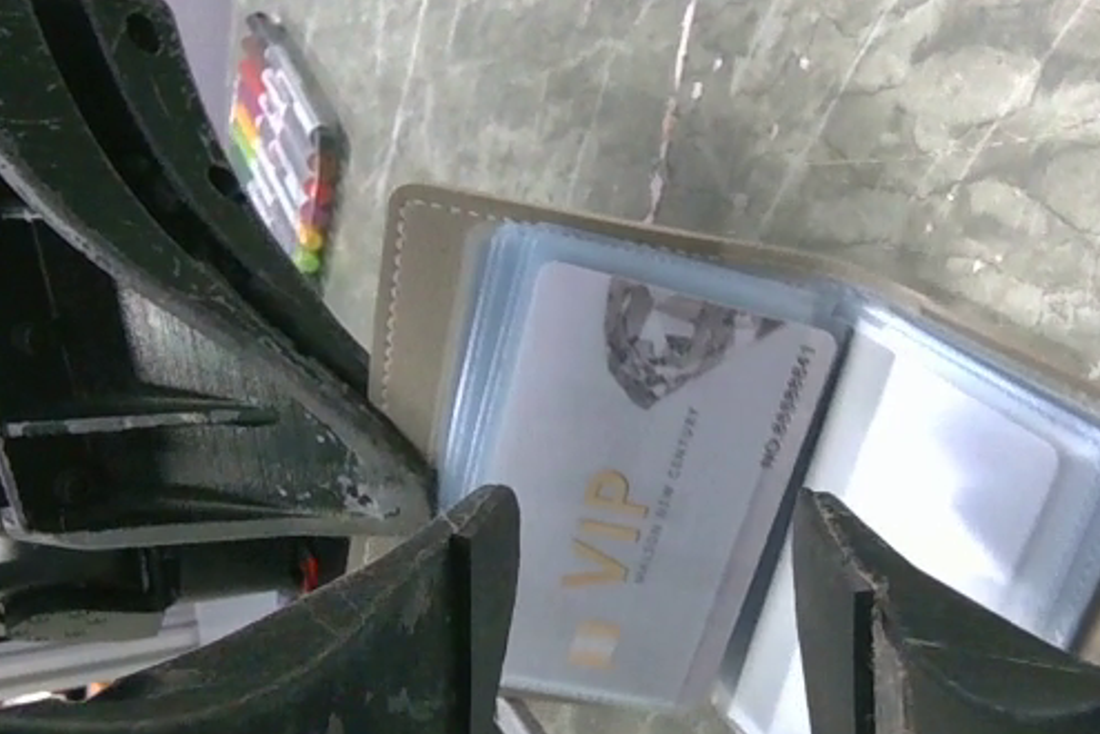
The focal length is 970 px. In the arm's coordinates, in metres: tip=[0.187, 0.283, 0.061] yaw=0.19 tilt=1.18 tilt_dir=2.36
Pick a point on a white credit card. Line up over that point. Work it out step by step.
White credit card: pixel (663, 388)
Where the gripper would land: (893, 492)
Offset right in the image ≈ -0.016 m
Offset up in the image ≈ 0.019 m
Image right, in the arm's axes = (cos(yaw), sin(yaw)) = (cos(0.19), sin(0.19)) = (0.982, 0.189)
Image up, in the arm's axes = (-sin(yaw), cos(yaw)) = (-0.189, 0.982)
Move = offset right × image right + offset up × image up = -0.016 × (0.982, 0.189) + 0.019 × (-0.189, 0.982) = (-0.019, 0.016) m
Target = tip + move = (0.187, 0.283) + (-0.019, 0.016) = (0.168, 0.299) m
Distance to move = √((-0.019)² + 0.016²) = 0.025 m
Lined up already (within 0.02 m)? 0.025 ≥ 0.02, so no
